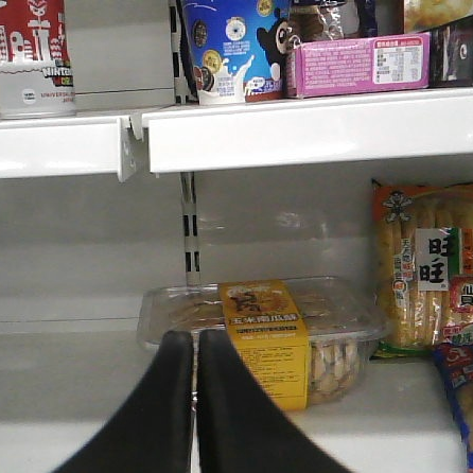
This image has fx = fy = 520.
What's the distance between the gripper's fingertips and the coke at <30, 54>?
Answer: roughly 280 mm
